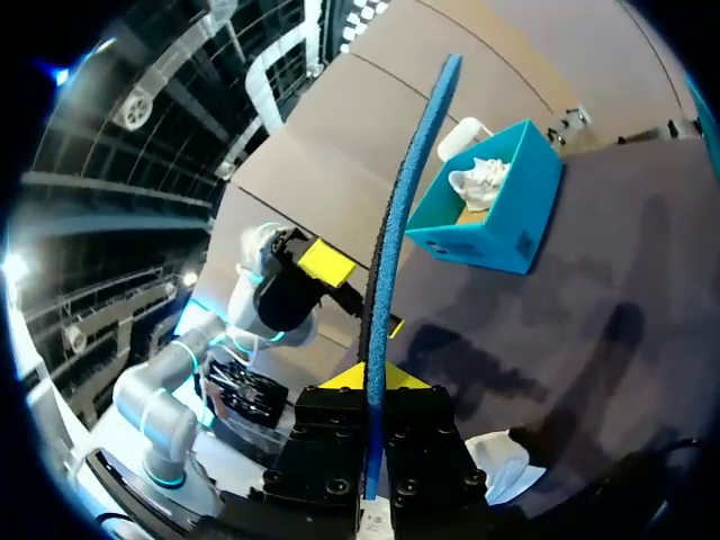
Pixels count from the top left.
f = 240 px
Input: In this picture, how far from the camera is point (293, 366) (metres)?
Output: Around 1.87 metres.
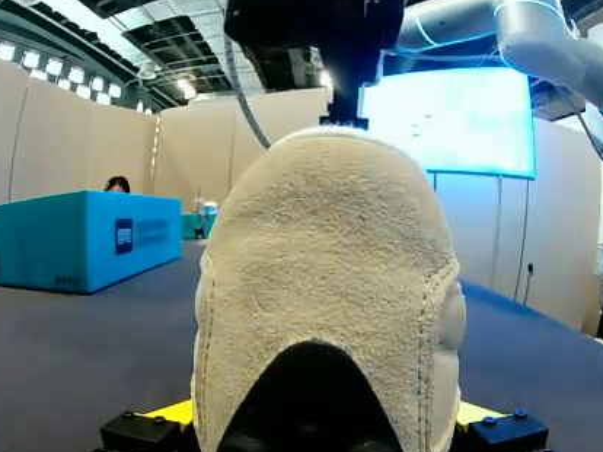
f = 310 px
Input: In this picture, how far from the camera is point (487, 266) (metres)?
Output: Around 1.93 metres.
